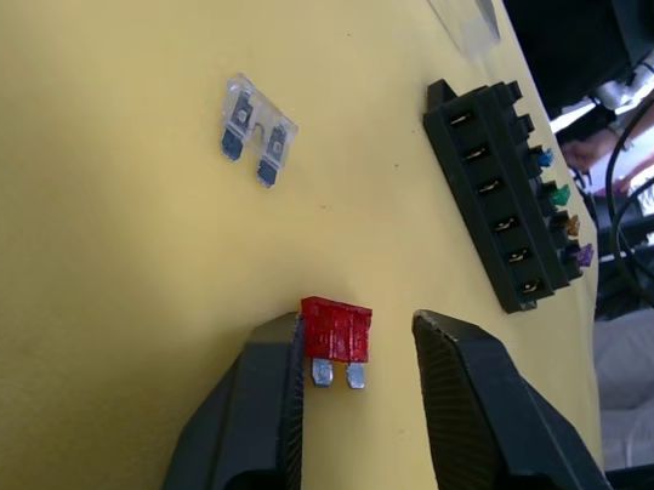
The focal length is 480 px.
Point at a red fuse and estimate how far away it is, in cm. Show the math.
Location: (336, 326)
Edges: (331, 381), (337, 302)
Span in pixels = √((337 - 331)² + (381 - 302)²) = 79 px
Actual span ≈ 1.8 cm
Depth = focal length × actual span / span in pixels = 480 × 1.8 / 79 = 10.9 cm
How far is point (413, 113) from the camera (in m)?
0.202
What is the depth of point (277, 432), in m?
0.061
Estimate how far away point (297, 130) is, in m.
0.120
